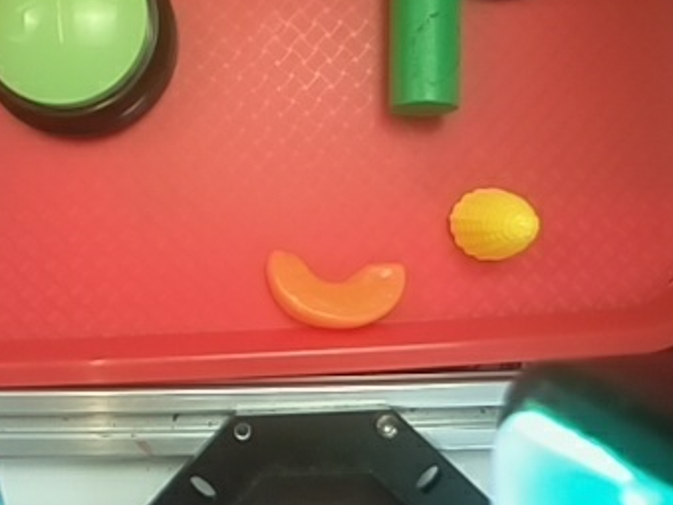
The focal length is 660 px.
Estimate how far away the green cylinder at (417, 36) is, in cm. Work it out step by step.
Actual size ≈ 2.8 cm
Edge pixels: (392, 36), (459, 36)
Size in pixels = 459 - 392 = 67 px
Distance from the camera = focal length * actual size / size in pixels = 660 * 2.8 / 67 = 27.6 cm
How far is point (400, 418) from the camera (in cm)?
27.0
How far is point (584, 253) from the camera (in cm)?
29.4
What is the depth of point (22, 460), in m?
0.28
